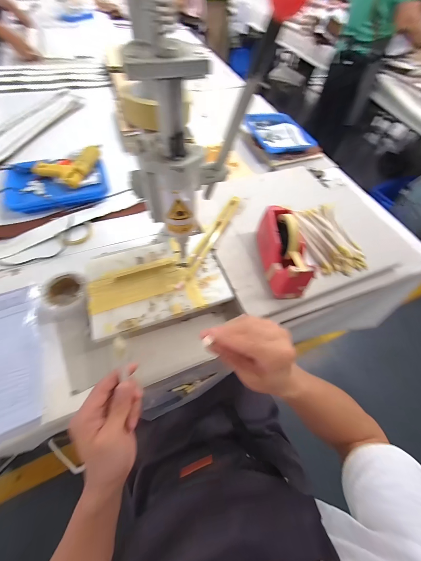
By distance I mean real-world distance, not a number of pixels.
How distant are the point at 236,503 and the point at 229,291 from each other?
13.32 inches

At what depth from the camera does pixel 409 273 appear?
0.614 m

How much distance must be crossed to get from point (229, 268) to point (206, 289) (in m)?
0.080

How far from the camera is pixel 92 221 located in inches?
25.18

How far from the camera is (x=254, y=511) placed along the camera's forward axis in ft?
0.886

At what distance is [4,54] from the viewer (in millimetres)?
1128

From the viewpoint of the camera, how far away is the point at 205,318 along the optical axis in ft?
1.741

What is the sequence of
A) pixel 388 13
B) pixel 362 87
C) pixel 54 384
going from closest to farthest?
pixel 54 384
pixel 388 13
pixel 362 87

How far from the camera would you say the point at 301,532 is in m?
0.225

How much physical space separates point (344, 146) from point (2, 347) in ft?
7.255

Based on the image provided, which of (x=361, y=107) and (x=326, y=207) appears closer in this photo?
(x=326, y=207)

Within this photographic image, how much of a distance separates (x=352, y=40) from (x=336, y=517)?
199.1 cm

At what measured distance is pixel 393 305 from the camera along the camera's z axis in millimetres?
689

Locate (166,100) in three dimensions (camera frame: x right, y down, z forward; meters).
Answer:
(-0.047, -0.191, 0.233)

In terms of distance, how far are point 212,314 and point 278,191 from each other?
48.9cm

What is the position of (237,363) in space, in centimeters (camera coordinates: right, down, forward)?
(3.1, 9.4, 25.1)

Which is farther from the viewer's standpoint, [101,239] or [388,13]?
[388,13]

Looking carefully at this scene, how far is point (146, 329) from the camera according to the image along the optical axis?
50.0 cm

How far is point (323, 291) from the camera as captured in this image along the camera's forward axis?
518 millimetres

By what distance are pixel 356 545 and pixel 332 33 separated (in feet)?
7.866

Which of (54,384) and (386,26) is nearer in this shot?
(54,384)

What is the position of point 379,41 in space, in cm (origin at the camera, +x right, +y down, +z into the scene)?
(94.1, -133.1, 122.4)

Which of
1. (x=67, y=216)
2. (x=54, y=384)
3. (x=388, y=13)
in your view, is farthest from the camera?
(x=388, y=13)
